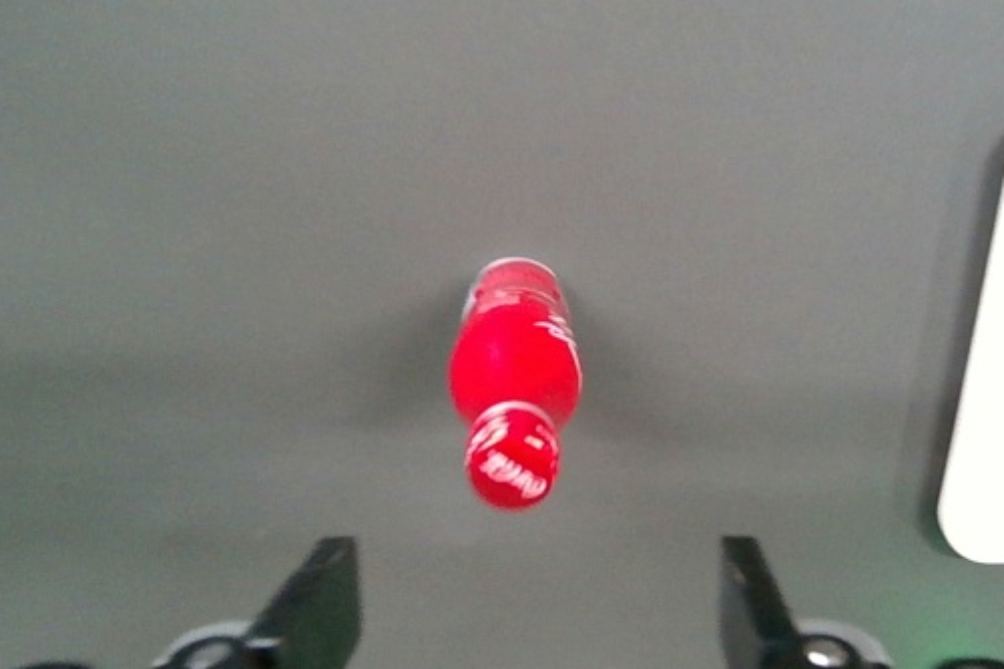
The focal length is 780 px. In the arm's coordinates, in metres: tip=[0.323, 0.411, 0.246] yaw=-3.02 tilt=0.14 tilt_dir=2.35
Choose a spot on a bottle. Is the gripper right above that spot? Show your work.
Bottle: at (517, 368)
Where the gripper would land: (522, 407)
Error right in the picture ≈ -0.001 m
Error up in the picture ≈ -0.001 m
Picture right, in the arm's axes = (cos(yaw), sin(yaw)) = (cos(-3.02), sin(-3.02)) = (-0.993, -0.121)
Picture up, in the arm's axes = (-sin(yaw), cos(yaw)) = (0.121, -0.993)
Move = error right × picture right + error up × picture up = -0.001 × (-0.993, -0.121) + (-0.001) × (0.121, -0.993) = (0.001, 0.001) m
Goal = tip + move = (0.323, 0.411) + (0.001, 0.001) = (0.324, 0.412) m
Length of the move = √(0.001² + 0.001²) = 0.001 m
Lined up (within 0.02 m)? 0.001 < 0.02, so yes
